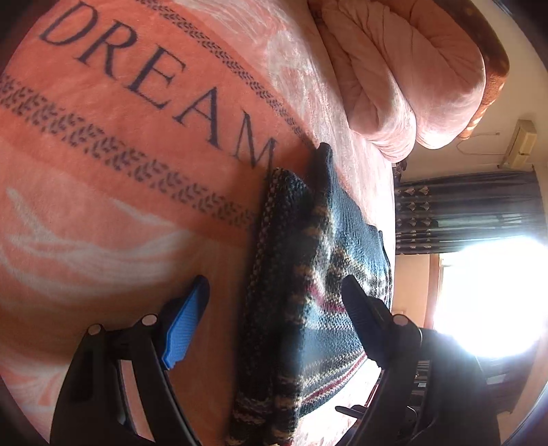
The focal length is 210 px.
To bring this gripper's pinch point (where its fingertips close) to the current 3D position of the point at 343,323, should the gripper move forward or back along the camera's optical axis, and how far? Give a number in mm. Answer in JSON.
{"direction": "forward", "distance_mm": 57}

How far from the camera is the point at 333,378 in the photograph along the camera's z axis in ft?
0.555

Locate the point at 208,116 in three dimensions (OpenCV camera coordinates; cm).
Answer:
(-3.8, -6.3, 10.7)

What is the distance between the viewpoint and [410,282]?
6.999ft

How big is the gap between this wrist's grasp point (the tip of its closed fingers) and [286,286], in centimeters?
0.9

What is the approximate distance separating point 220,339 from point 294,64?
28.0 cm

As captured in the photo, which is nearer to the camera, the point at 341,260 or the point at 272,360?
the point at 272,360

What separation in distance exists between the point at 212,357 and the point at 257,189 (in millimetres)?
109

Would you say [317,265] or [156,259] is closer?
[156,259]

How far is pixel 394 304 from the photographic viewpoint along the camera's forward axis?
7.121ft

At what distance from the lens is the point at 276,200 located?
0.437 feet

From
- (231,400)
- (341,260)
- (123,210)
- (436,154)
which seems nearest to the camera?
(123,210)

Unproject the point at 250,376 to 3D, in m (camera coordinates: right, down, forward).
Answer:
(-0.015, 0.092, 0.104)

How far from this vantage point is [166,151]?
0.087 m

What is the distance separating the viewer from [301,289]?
121 millimetres

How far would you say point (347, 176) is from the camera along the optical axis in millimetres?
297

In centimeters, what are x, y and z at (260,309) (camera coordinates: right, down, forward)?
(-0.8, 4.8, 11.5)

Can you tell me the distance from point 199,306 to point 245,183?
0.078 meters

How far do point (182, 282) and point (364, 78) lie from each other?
420 mm

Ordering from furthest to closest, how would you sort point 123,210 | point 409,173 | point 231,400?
point 409,173 > point 231,400 > point 123,210

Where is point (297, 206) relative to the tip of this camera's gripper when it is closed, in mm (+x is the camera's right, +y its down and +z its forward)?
(15, -48, 8)

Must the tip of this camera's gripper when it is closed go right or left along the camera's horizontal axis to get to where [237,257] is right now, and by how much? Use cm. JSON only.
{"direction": "left", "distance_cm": 2.2}

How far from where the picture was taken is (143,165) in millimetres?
78

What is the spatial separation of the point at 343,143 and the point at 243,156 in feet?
0.744

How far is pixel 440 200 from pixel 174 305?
2.924 metres

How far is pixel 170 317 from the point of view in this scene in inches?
2.93

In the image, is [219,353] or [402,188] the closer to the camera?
[219,353]
